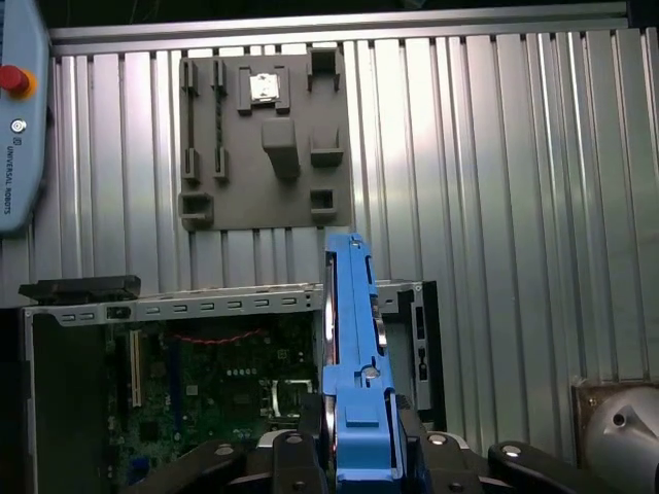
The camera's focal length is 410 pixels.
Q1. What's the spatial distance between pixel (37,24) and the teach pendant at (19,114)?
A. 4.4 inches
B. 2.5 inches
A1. A.

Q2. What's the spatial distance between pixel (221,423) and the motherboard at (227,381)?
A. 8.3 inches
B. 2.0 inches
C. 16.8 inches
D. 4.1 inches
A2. B.

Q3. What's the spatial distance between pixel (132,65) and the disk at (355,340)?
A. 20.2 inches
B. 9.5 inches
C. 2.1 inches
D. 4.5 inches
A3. A.

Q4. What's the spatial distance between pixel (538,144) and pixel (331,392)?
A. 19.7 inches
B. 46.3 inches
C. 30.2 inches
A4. A.

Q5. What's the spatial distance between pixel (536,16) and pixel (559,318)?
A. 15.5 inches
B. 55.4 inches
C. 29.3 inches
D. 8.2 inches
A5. A.

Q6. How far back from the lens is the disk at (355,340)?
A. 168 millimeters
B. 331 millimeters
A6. A.

